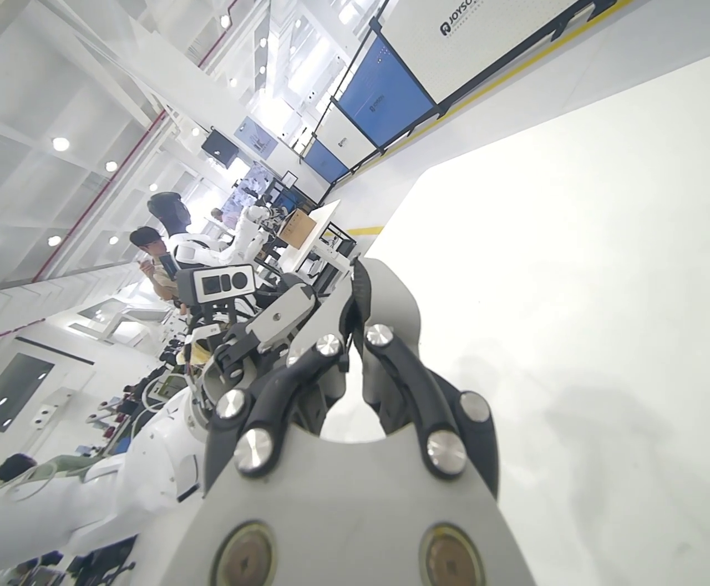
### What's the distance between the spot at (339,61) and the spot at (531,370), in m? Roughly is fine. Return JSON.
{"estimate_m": 5.6}

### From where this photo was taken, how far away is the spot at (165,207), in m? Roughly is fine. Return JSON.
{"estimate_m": 1.4}

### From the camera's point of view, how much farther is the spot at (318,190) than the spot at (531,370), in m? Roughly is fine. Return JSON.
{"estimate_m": 4.3}

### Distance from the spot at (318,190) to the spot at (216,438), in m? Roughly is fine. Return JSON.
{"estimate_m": 4.8}

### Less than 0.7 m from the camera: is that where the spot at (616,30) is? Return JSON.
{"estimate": false}

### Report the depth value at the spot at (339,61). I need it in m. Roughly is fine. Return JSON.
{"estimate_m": 4.3}

